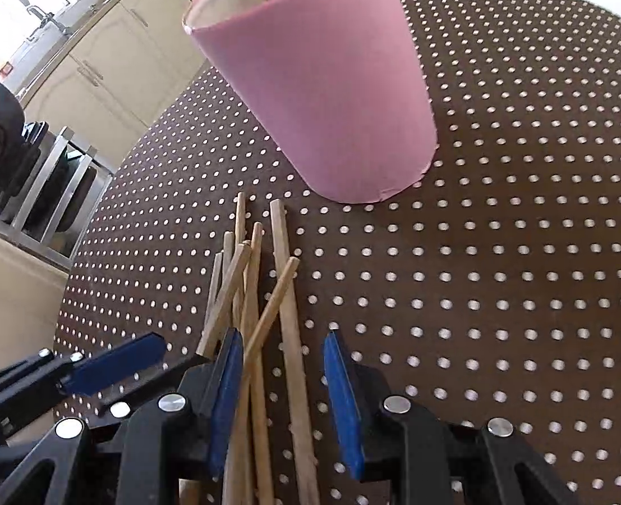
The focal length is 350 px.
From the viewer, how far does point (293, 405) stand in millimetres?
123

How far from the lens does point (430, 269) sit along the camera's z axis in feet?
0.430

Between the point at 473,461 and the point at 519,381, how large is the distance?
0.157 ft

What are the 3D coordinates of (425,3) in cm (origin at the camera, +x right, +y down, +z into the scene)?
(9.6, -19.6, 21.3)

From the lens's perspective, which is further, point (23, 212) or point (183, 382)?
point (23, 212)

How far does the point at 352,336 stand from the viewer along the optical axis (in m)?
0.132

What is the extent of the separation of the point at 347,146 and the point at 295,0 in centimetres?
6.0

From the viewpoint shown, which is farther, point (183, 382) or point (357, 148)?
point (357, 148)

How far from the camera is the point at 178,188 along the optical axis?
22.3cm

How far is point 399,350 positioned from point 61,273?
38.1 cm

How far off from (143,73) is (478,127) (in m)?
1.702

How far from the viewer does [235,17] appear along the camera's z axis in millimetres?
79

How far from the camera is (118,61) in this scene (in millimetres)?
1232

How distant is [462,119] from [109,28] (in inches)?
66.34

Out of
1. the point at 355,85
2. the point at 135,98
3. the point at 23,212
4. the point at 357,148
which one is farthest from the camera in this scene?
the point at 135,98

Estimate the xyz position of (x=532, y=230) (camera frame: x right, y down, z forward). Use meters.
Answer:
(0.090, -0.009, 0.119)

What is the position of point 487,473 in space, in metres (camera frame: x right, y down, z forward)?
(0.040, 0.048, 0.057)

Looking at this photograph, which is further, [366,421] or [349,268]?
[349,268]

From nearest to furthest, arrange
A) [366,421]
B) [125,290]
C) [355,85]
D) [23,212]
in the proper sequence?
[366,421]
[355,85]
[125,290]
[23,212]

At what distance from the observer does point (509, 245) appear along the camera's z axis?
12.1cm

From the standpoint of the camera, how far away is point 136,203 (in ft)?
0.785

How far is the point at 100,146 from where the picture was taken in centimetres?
124.2

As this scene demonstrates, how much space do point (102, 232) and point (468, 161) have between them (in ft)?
0.860
